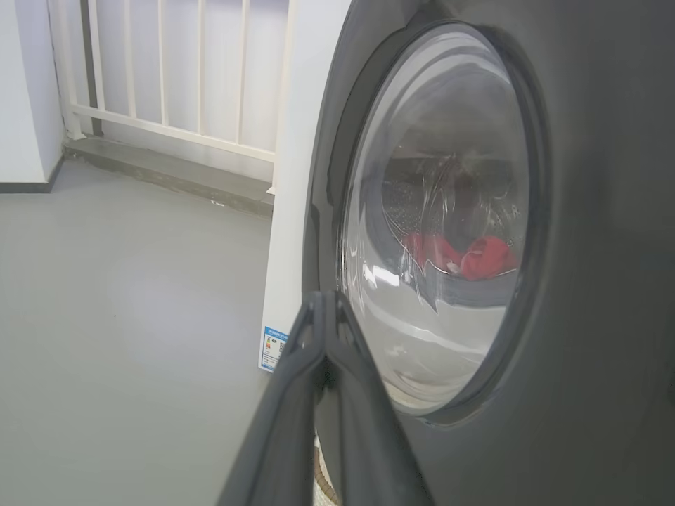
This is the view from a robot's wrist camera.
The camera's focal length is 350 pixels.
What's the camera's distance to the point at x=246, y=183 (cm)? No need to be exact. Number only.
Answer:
134
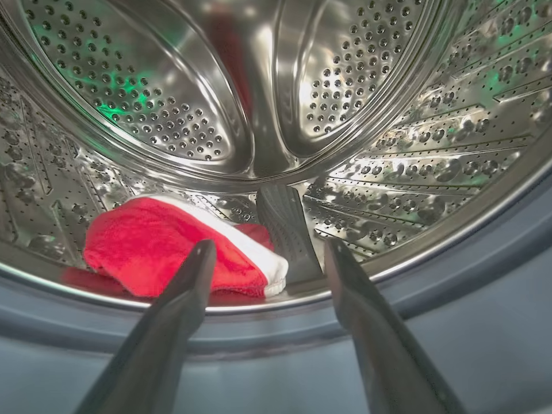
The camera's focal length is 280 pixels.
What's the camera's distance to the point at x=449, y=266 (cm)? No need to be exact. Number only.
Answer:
14
